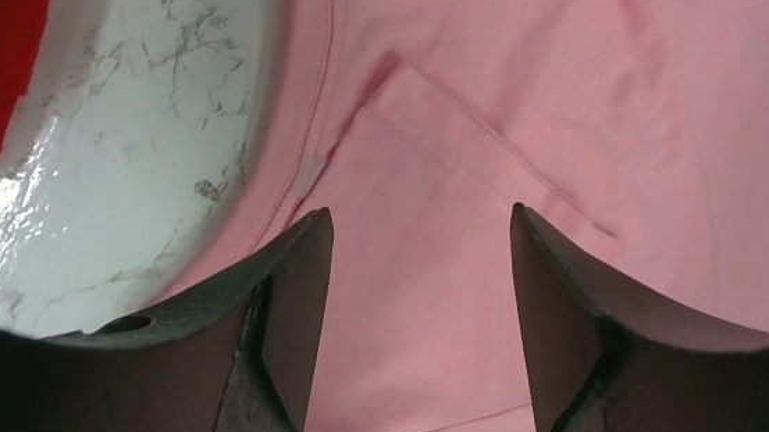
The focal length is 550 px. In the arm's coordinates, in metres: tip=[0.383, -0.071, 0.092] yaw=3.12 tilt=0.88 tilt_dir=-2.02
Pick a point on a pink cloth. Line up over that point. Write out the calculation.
Pink cloth: pixel (543, 25)
Where the gripper would land: (334, 183)
Error right in the picture ≈ 0.100 m
Error up in the picture ≈ 0.067 m
Picture right, in the arm's axes = (cos(yaw), sin(yaw)) = (cos(3.12), sin(3.12)) = (-1.000, 0.022)
Picture up, in the arm's axes = (-sin(yaw), cos(yaw)) = (-0.022, -1.000)
Move = error right * picture right + error up * picture up = 0.100 * (-1.000, 0.022) + 0.067 * (-0.022, -1.000) = (-0.101, -0.065) m
New position = tip + move = (0.383, -0.071) + (-0.101, -0.065) = (0.282, -0.136) m
Length of the move = sqrt((-0.101)^2 + (-0.065)^2) = 0.120 m
Lined up before the move (within 0.02 m)? 0.120 >= 0.02, so no
